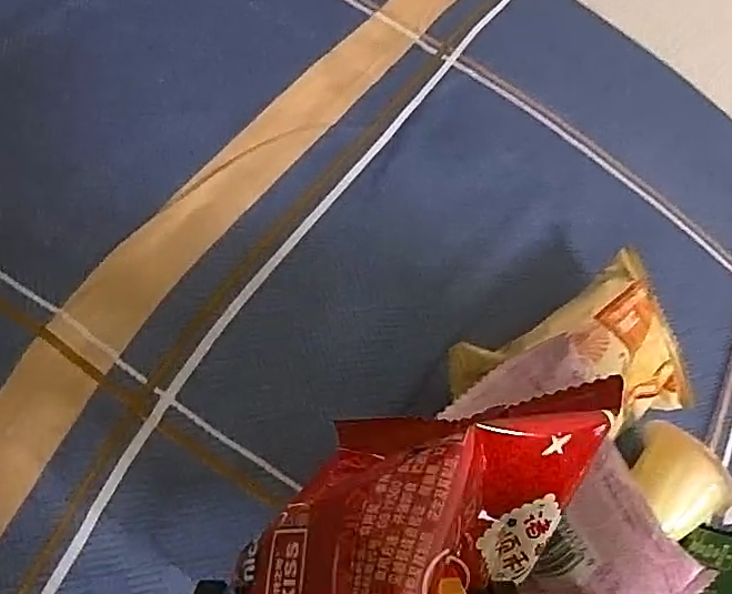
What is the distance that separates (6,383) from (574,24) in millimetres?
377

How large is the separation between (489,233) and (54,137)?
0.568ft

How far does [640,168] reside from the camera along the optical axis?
34.0cm

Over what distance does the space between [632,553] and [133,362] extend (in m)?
0.16

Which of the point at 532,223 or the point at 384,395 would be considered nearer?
the point at 384,395

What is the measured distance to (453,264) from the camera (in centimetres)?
26.1

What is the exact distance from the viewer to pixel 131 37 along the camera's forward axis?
0.883ft

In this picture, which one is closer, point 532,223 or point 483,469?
point 483,469

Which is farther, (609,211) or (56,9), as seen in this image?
(609,211)

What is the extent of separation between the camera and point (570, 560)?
0.17 m

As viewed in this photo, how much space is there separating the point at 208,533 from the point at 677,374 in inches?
7.15

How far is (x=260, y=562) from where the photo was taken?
105 millimetres

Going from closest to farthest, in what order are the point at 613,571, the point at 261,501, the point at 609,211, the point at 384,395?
the point at 613,571 < the point at 261,501 < the point at 384,395 < the point at 609,211

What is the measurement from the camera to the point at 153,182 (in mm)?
235

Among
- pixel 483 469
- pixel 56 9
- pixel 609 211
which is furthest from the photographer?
pixel 609 211

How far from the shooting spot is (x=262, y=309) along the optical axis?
0.735ft

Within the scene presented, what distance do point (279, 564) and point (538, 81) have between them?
1.011 feet

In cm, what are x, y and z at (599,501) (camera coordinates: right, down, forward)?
(6.4, 5.3, 17.1)

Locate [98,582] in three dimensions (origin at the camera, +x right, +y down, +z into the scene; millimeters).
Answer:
(-74, 76, 164)

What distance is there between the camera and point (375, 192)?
0.27 m

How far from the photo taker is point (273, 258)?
235 mm

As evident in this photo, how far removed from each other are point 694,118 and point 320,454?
0.34 meters

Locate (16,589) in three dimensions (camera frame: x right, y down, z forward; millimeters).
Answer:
(-96, 76, 155)
